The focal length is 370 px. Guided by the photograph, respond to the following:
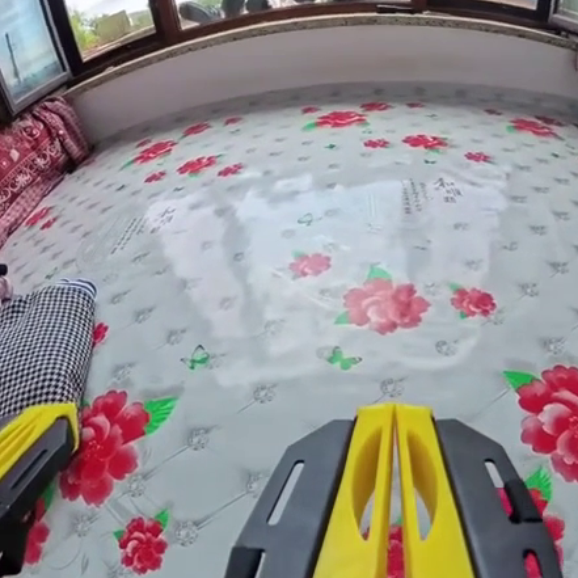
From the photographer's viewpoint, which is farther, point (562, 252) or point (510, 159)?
point (510, 159)

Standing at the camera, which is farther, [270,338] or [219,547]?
[270,338]

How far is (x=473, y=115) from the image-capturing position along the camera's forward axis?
4.134 ft

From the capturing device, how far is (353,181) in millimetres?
920

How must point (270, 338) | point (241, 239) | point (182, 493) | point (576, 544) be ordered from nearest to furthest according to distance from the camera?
1. point (576, 544)
2. point (182, 493)
3. point (270, 338)
4. point (241, 239)

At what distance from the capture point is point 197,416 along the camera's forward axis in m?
0.498

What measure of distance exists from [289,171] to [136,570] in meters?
0.952

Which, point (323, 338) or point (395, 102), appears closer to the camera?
point (323, 338)

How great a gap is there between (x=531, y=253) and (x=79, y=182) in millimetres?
1620

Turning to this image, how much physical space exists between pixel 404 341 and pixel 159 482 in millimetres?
393

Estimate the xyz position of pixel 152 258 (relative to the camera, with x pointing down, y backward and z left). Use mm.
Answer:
(-79, -845, 305)

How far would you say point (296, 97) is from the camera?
161.0 cm

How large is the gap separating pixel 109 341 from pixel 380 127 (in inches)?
40.13

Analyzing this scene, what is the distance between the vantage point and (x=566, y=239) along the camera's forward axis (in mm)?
655

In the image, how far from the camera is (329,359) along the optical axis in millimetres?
521

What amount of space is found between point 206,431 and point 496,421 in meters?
0.386

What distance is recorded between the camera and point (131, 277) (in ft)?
2.661

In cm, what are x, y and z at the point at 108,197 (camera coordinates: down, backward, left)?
(-33.9, -124.2, 61.3)

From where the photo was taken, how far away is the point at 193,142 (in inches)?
55.78

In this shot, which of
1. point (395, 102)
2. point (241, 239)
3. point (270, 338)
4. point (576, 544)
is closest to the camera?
point (576, 544)

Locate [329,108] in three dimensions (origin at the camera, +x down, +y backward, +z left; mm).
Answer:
(-714, -1430, -123)

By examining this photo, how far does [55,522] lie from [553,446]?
705mm

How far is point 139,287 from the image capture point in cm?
77.0
